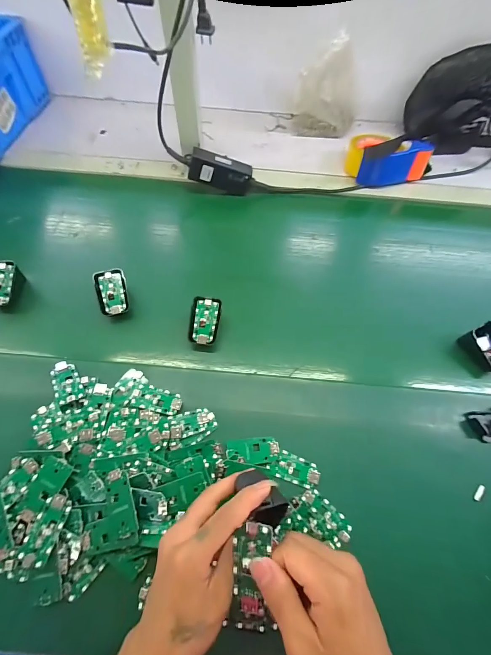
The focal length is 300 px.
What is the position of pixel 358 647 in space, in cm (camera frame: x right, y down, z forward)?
(7.2, 20.3, 19.2)

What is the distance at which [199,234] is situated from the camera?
721mm

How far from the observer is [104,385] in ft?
1.297

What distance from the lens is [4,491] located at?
33.3 centimetres

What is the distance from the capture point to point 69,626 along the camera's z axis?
341mm

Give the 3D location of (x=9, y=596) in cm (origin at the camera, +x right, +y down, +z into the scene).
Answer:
(-24.9, 28.3, 31.9)

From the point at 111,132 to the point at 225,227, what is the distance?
33.9 centimetres

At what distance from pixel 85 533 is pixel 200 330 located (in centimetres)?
26.6

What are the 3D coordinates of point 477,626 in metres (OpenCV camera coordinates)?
(0.241, 0.310, 0.314)

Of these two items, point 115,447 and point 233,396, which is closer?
point 115,447

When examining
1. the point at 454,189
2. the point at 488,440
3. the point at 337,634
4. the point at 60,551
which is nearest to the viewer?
the point at 337,634

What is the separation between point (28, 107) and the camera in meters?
0.688

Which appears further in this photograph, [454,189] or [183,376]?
[454,189]

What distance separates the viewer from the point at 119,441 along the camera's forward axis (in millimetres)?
355

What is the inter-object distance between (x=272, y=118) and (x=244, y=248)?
334mm

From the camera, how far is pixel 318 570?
8.37 inches

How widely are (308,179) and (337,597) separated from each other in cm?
64.5

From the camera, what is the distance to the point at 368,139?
0.635 meters

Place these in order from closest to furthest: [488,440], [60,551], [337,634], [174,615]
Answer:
[337,634] < [174,615] < [60,551] < [488,440]

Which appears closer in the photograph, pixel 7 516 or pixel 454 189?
pixel 7 516

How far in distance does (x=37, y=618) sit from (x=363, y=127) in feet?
3.497

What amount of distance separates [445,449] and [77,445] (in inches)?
18.01

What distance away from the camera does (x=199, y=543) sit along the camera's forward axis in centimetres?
22.6
